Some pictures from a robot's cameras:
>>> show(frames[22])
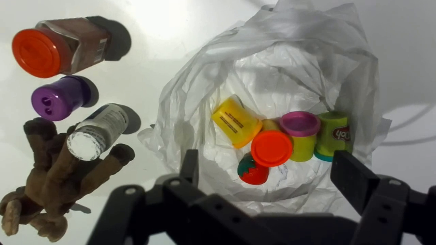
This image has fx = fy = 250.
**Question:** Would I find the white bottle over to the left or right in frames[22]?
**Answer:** Left

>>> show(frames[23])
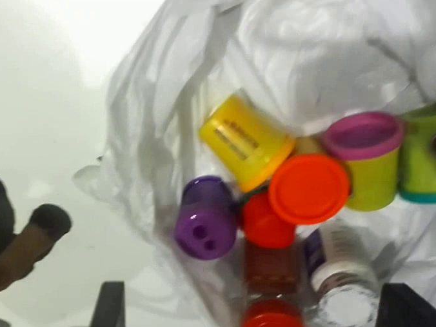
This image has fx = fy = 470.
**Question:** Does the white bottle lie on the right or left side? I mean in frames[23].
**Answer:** Right

